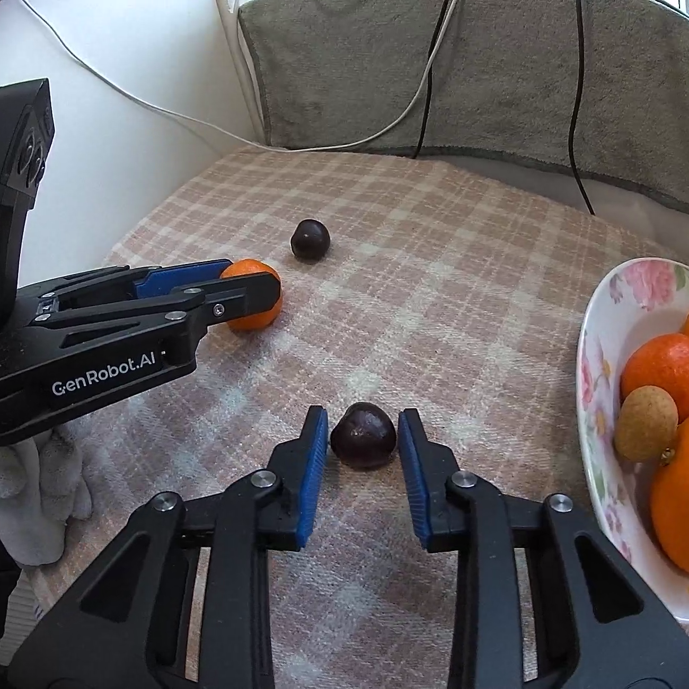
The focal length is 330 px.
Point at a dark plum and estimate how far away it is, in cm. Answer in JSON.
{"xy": [363, 435], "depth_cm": 11.1}
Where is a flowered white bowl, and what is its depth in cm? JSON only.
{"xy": [601, 371], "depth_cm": 9.9}
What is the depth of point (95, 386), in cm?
6.6
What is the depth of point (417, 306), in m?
0.163
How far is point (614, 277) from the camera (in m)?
0.114
